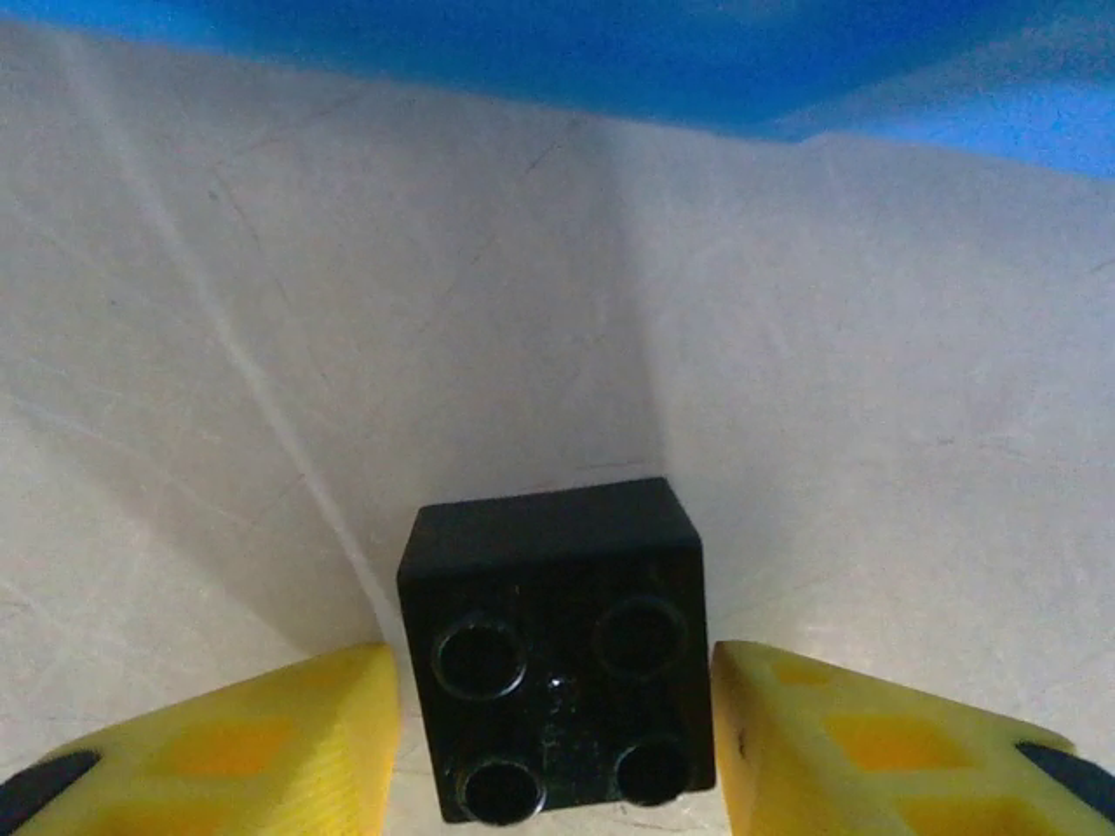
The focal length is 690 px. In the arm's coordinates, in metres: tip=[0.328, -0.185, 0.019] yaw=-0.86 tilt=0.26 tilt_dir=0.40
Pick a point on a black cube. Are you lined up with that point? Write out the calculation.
Black cube: at (558, 653)
Where the gripper would land: (553, 679)
Offset right in the image ≈ -0.001 m
Offset up in the image ≈ 0.013 m
Image right, in the arm's axes = (cos(yaw), sin(yaw)) = (cos(-0.86), sin(-0.86)) = (0.652, -0.758)
Image up, in the arm's axes = (-sin(yaw), cos(yaw)) = (0.758, 0.652)
Move = offset right · image right + offset up · image up = -0.001 · (0.652, -0.758) + 0.013 · (0.758, 0.652) = (0.009, 0.009) m
Target = tip + move = (0.328, -0.185) + (0.009, 0.009) = (0.337, -0.176) m
Length of the move = √(0.009² + 0.009²) = 0.013 m
Lined up (within 0.02 m)? 0.013 < 0.02, so yes
